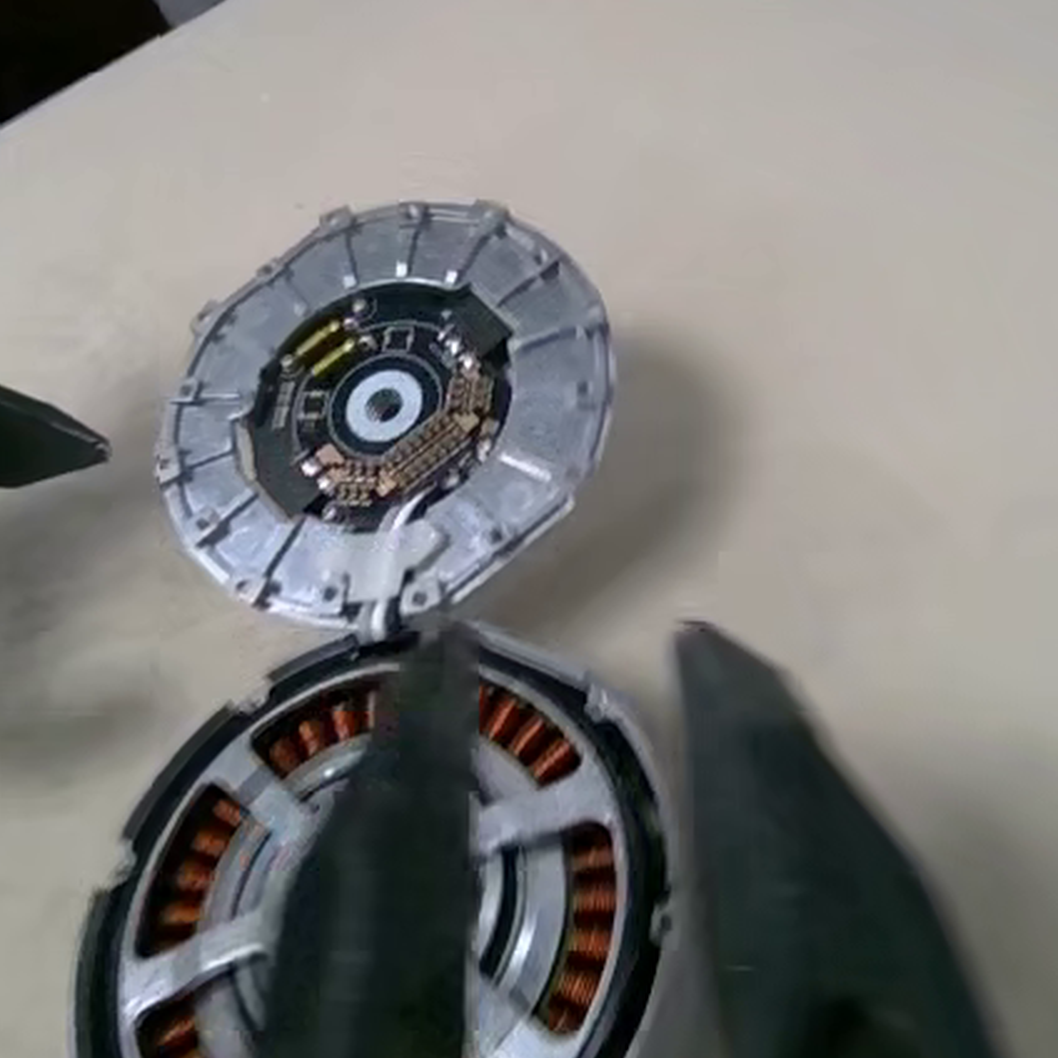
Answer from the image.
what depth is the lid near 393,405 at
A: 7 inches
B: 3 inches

A

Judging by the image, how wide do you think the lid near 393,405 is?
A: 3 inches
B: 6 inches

A

